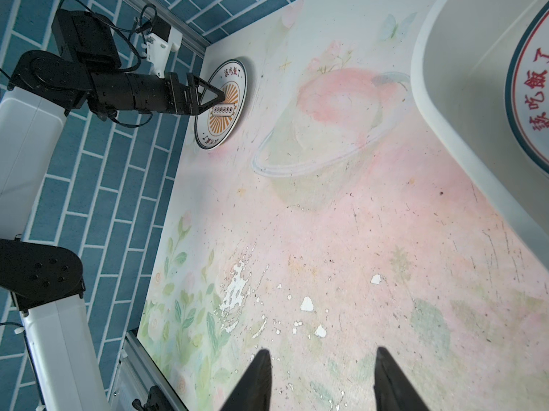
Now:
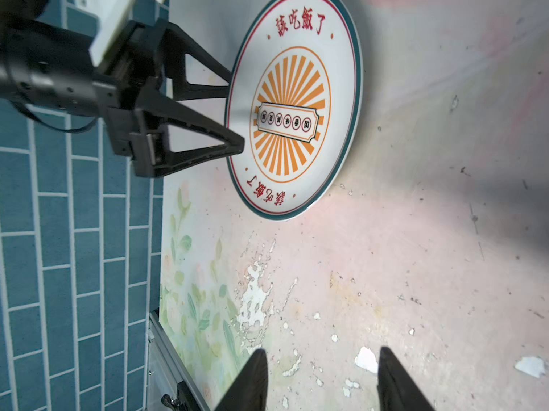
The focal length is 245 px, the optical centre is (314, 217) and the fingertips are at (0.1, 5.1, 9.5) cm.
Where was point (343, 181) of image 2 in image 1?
[298, 202]
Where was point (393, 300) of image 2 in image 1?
[321, 263]
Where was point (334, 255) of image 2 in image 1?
[292, 245]
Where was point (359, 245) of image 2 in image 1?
[305, 236]
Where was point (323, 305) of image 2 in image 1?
[284, 278]
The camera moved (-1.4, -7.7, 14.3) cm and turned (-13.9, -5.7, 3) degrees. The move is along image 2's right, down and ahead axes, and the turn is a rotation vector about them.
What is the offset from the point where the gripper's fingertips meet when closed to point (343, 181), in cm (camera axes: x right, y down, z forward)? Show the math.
Same point in image 1: (298, 202)
Lens distortion: small
Without the rotation = (298, 202) rotated by (13.9, 5.7, -3) degrees = (320, 141)
Disparity in y = 141 - 181 = -40 px
Pixels from centre = 141 - 217 = -76 px
Depth = (focal length * move down - pixels from centre * move ahead) / disparity = (245 * (-7.7) - (-76) * 14.3) / (-40) = (-1886.5 - (-1086.8)) / (-40) = -799.7 / (-40) = 20.0 cm
Right of the camera: about 2.4 cm
Down from the camera: about -2.7 cm
Offset = (right, down, depth) - fingertips = (2.4, -2.7, 20.0) - (0.1, 5.1, 9.5) = (2.3, -7.8, 10.5) cm
Between the fingers? no
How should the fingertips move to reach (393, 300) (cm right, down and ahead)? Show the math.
Same point in image 1: (321, 263)
Lens distortion: small
Without the rotation = (321, 263) rotated by (13.9, 5.7, -3) degrees = (346, 202)
Disparity in y = 202 - 300 = -98 px
Pixels from centre = 202 - 217 = -15 px
Depth = (focal length * move down - pixels from centre * move ahead) / disparity = (245 * (-7.7) - (-15) * 14.3) / (-98) = (-1886.5 - (-214.5)) / (-98) = -1672 / (-98) = 17.1 cm
Right of the camera: about 5.5 cm
Down from the camera: about 5.4 cm
Offset = (right, down, depth) - fingertips = (5.5, 5.4, 17.1) - (0.1, 5.1, 9.5) = (5.4, 0.3, 7.6) cm
Between the fingers? no
